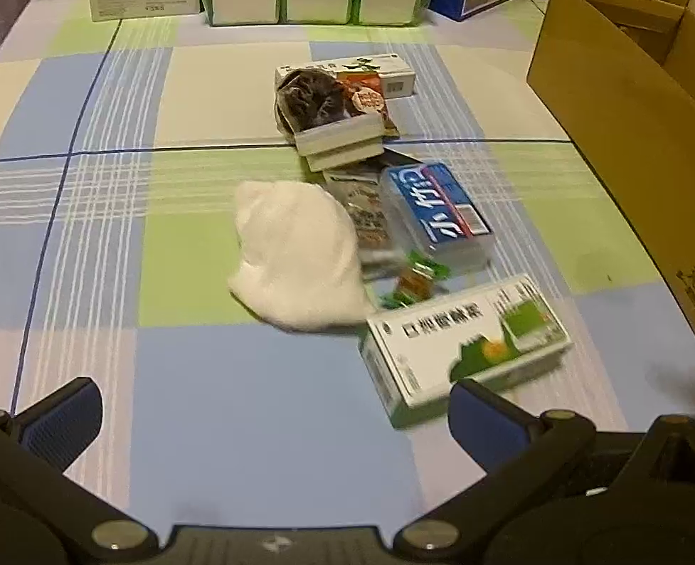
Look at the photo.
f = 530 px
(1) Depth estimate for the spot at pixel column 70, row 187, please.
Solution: 36.2 centimeters
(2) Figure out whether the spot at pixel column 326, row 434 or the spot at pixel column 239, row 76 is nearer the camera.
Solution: the spot at pixel column 326, row 434
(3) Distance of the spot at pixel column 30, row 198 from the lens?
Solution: 34.9 centimeters
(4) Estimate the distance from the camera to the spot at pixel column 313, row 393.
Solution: 29.1 centimeters
